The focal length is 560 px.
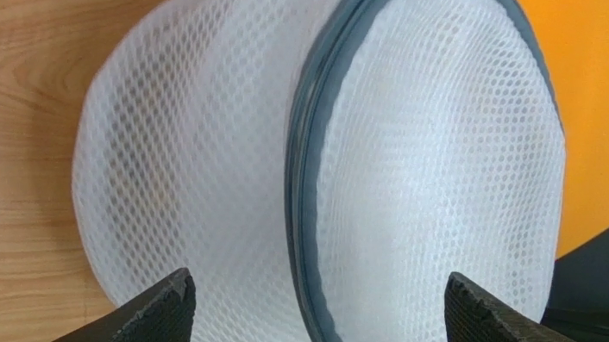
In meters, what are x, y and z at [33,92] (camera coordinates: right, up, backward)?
(-0.111, 0.032, -0.234)

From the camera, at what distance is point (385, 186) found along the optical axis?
0.17m

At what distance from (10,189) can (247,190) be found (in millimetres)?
126

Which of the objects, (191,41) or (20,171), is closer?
(191,41)

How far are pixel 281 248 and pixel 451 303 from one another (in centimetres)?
5.1

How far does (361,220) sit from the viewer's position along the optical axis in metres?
0.17

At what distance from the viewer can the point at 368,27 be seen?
0.540ft

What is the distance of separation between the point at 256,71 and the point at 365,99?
0.03 meters

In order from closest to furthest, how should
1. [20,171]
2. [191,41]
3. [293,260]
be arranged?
[293,260] < [191,41] < [20,171]

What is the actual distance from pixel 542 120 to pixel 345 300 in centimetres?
11.2

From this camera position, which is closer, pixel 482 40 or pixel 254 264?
pixel 254 264

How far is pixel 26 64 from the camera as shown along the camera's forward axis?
23.1 centimetres

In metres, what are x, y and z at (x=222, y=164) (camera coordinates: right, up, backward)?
(-0.024, 0.002, -0.166)

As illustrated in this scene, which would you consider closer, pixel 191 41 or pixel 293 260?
pixel 293 260

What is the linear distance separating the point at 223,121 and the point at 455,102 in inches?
3.09

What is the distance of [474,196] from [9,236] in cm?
18.9

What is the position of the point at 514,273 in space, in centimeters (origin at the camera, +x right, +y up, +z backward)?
(8.5, -4.1, -22.1)

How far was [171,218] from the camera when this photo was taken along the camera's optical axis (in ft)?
0.58

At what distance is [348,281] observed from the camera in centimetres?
16.8

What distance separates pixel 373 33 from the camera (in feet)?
0.55

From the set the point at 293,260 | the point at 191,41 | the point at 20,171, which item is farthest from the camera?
the point at 20,171

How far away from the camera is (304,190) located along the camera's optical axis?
0.510 ft

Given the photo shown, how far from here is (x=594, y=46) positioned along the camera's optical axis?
1.188ft
